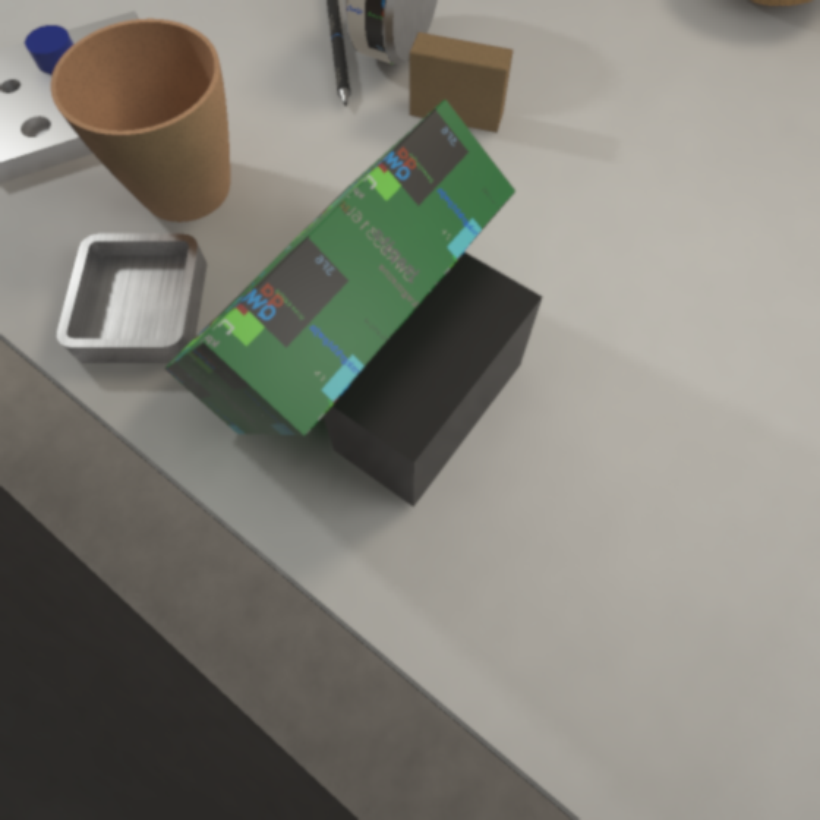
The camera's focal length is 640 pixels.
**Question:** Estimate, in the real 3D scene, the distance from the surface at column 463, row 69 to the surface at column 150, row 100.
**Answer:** 190 millimeters

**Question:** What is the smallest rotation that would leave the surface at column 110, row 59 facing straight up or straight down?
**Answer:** 82 degrees

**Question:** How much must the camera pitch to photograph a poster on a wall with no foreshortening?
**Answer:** 66 degrees

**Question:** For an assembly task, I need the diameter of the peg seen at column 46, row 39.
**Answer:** 29 millimeters

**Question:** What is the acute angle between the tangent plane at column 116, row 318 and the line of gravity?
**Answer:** 90 degrees

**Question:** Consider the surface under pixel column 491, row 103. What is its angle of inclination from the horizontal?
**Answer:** 90 degrees

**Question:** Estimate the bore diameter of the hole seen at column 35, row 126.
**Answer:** 19 millimeters

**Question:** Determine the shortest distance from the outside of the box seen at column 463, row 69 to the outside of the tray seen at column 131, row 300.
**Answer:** 170 millimeters

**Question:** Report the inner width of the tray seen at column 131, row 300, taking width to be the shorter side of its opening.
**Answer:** 57 millimeters

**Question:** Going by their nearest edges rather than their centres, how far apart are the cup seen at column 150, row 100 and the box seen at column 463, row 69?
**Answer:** 115 millimeters

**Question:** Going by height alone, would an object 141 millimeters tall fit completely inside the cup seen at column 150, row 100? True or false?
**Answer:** false

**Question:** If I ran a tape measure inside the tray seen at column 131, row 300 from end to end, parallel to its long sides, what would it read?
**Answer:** 65 millimeters

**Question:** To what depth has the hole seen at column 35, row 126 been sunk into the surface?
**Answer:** 7 millimeters

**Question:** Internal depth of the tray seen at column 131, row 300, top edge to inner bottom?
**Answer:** 13 millimeters

